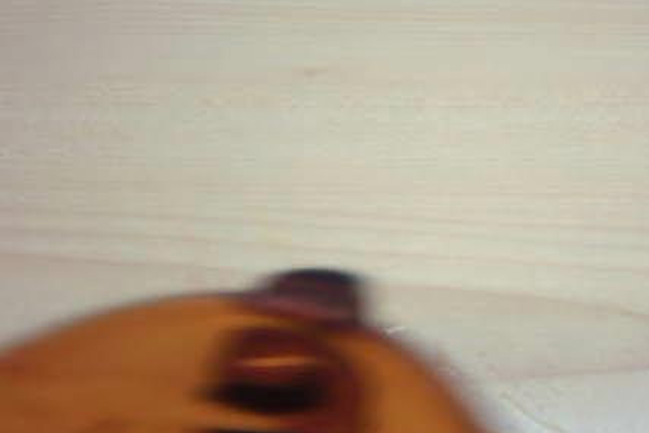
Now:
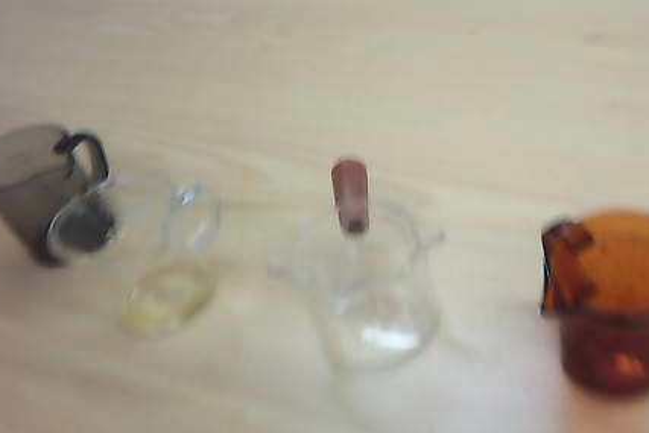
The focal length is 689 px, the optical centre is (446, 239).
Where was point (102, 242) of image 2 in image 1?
out of view
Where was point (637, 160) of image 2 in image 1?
[369, 175]
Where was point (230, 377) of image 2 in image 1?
out of view
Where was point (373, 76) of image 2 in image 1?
out of view
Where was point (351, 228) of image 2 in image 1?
out of view
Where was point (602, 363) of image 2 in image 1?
out of view
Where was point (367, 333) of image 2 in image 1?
out of view
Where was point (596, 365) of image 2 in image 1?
out of view
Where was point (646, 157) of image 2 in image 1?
[387, 167]
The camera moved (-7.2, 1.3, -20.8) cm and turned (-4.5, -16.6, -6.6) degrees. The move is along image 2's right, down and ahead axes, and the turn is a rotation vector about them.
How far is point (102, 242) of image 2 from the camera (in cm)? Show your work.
In image 1: out of view, so can't triangulate
Depth ≈ 40.6 cm
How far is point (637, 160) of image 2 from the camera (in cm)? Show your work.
In image 1: (369, 175)
Lens distortion: small
With the camera's turn undone = (369, 175) rotated by (4.5, 16.6, 6.6) degrees = (582, 122)
Shift in x = 582 - 637 = -55 px
Pixels from centre = 582 - 446 = 136 px
Depth = (focal length · move right - pixels from centre · move ahead) / shift = (689 · (-7.2) - 136 · (-20.8)) / (-55) = (-4960.8 - (-2828.8)) / (-55) = -2132 / (-55) = 38.8 cm
